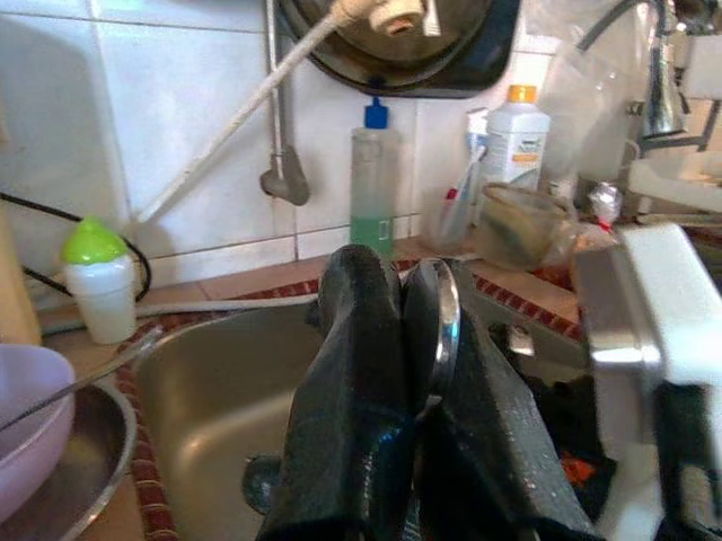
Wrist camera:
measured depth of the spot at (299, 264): 61 cm
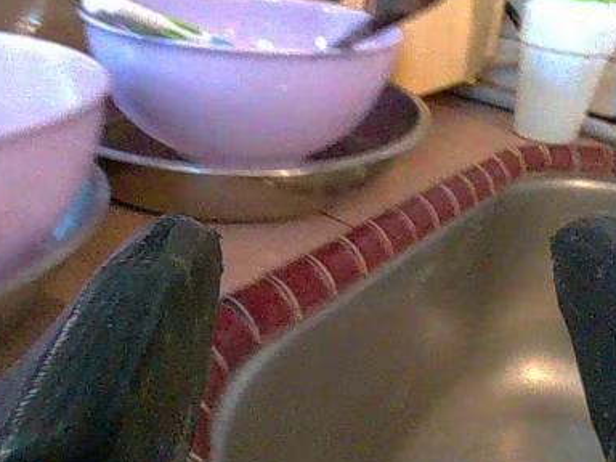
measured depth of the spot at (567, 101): 35 cm
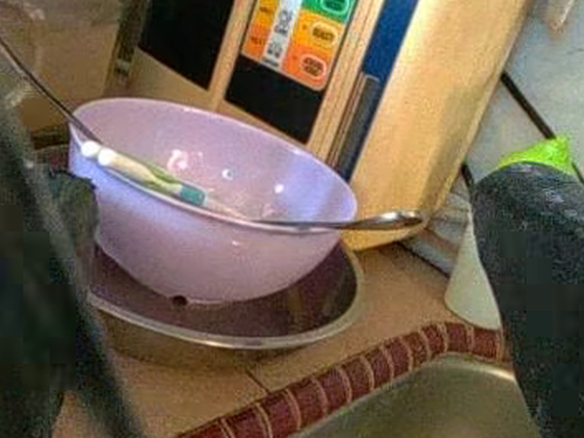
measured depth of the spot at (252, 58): 40 cm
